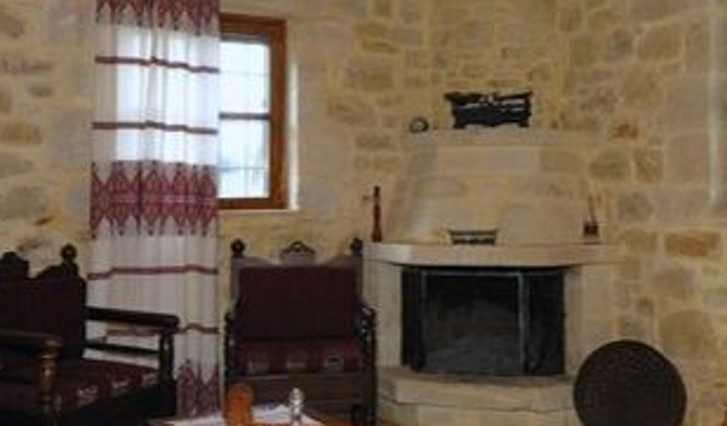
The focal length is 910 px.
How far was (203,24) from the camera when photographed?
463 centimetres

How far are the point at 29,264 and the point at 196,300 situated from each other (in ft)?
2.65

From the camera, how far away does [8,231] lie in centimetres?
441

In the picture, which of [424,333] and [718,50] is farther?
[424,333]

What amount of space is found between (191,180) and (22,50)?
1019mm

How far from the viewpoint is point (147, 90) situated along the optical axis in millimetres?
4476

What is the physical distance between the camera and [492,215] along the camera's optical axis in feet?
16.0

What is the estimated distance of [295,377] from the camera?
4.31 m

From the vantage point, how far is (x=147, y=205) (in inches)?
176

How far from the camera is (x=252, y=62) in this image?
5.12 metres

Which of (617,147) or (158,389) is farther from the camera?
(617,147)

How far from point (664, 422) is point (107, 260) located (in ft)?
9.08

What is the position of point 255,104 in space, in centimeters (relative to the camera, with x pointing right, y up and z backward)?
(-61, 61, -512)

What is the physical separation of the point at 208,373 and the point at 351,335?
2.44ft

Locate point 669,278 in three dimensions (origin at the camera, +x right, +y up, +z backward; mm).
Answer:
(1518, -324, -4451)

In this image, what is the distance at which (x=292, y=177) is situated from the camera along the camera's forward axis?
5135 millimetres

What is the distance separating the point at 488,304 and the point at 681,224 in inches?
43.8

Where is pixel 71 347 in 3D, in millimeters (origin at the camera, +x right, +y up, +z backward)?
(-1308, -600, -4158)

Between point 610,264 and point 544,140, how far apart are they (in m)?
0.77

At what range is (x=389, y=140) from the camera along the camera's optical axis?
533cm
